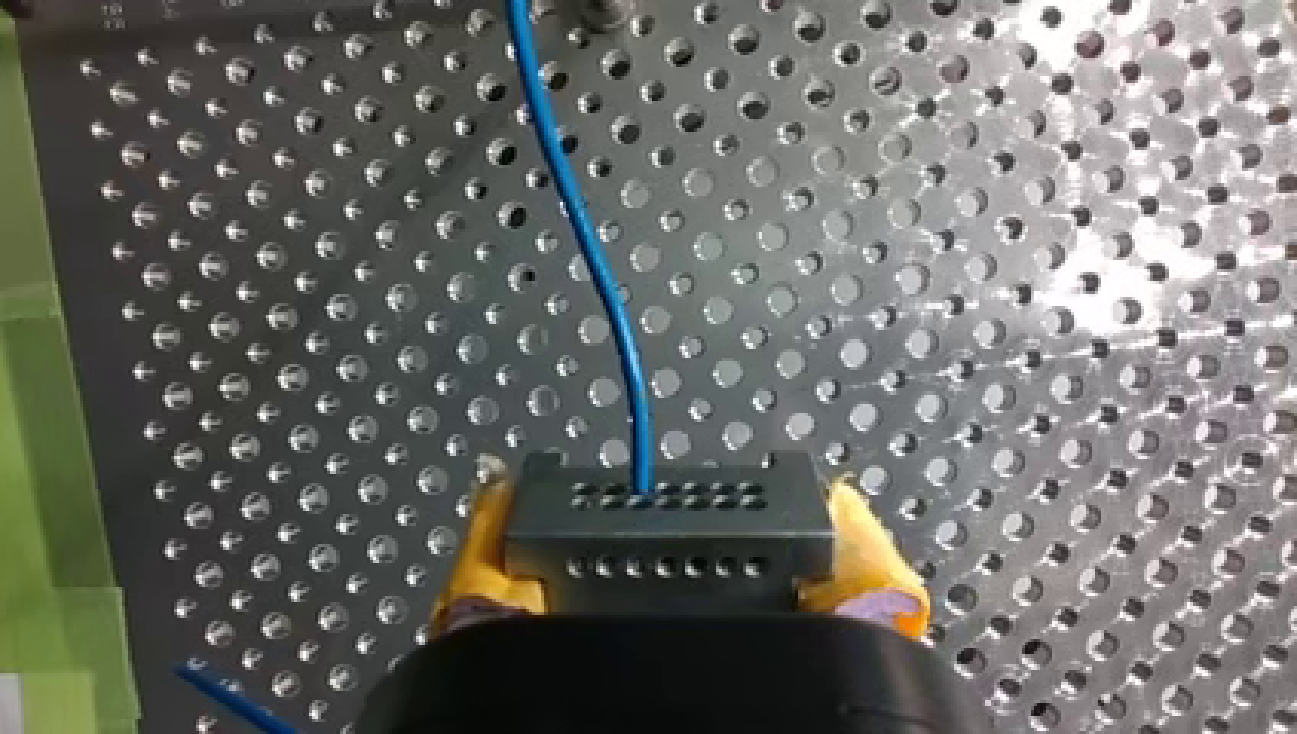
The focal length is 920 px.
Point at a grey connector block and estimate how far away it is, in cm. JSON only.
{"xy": [705, 545], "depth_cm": 11.5}
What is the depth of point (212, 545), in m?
0.307
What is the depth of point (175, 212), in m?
0.302
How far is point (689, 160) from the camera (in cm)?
28.7
